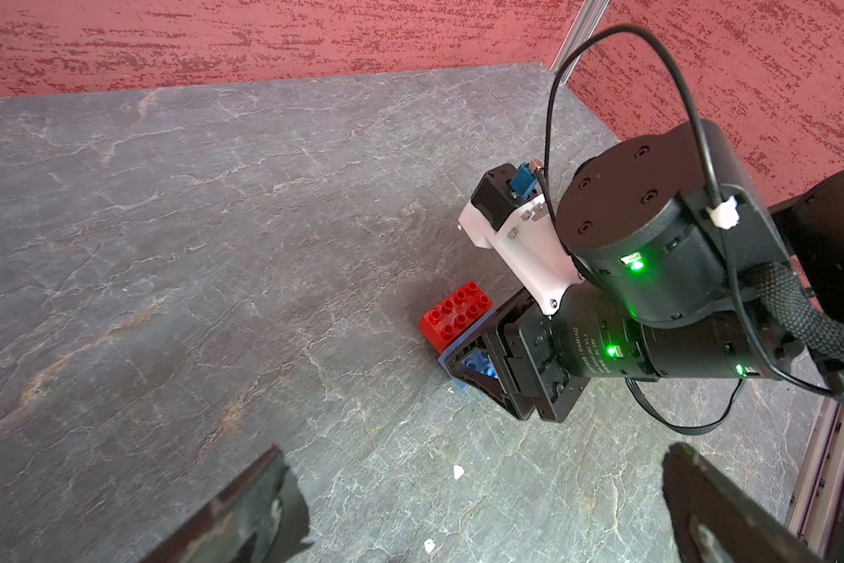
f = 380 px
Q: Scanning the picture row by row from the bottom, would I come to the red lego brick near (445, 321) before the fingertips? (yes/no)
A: no
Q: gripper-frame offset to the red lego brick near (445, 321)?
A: 2.8 centimetres to the left, 11.5 centimetres down, 20.8 centimetres forward
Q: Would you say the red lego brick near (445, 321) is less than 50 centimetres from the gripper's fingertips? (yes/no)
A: yes
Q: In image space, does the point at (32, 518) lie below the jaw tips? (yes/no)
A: yes
